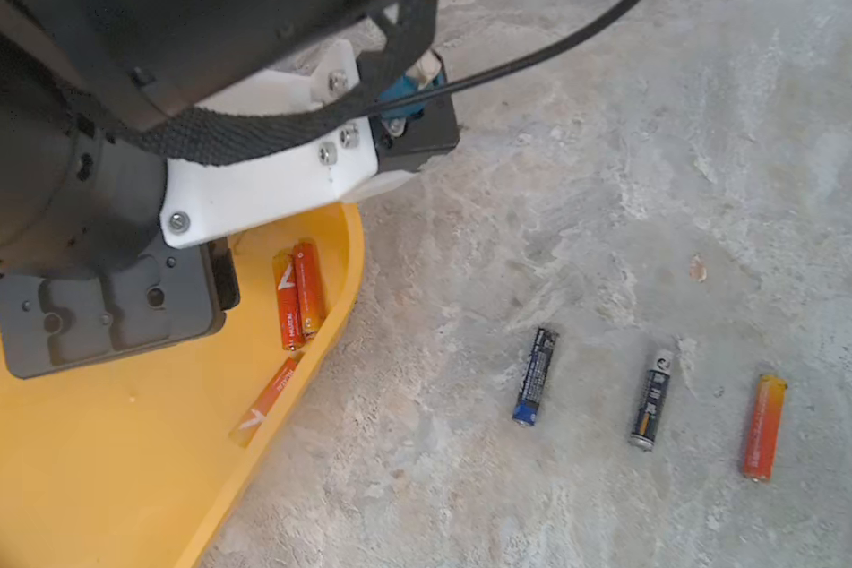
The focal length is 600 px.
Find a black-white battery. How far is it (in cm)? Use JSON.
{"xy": [649, 410], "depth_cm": 26.8}
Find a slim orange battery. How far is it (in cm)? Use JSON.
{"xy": [285, 261], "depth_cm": 30.9}
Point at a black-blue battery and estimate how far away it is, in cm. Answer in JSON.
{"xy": [524, 414], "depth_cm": 27.2}
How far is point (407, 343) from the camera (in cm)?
29.5
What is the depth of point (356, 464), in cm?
28.0
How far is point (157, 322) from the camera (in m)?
0.194
